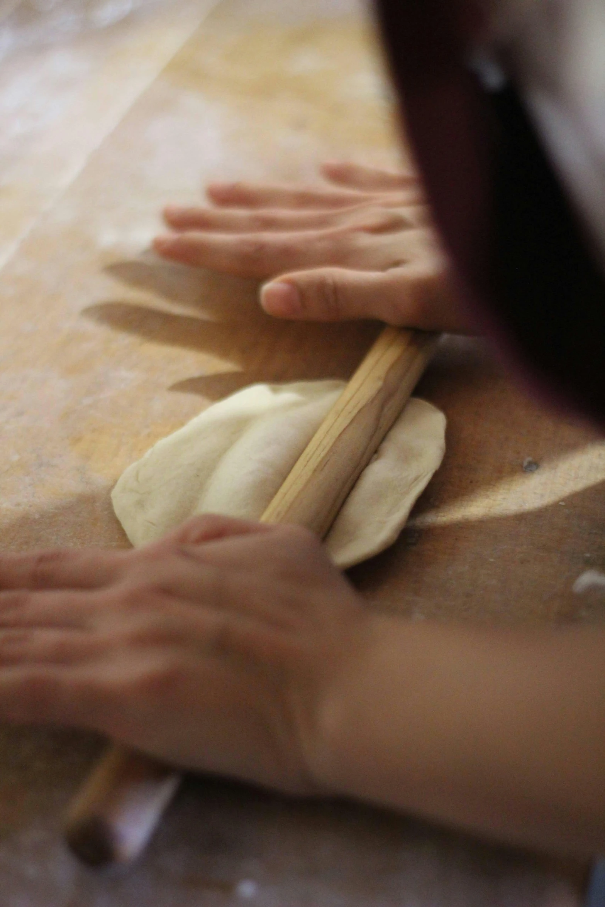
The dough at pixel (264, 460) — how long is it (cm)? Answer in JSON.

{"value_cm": 13.6}

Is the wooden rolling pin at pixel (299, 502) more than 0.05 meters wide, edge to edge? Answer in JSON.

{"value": false}

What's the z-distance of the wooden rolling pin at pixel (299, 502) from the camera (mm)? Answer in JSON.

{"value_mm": 504}

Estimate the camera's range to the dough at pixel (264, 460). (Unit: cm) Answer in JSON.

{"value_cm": 53.5}

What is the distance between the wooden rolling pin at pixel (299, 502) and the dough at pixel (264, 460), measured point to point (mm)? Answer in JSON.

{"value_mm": 38}

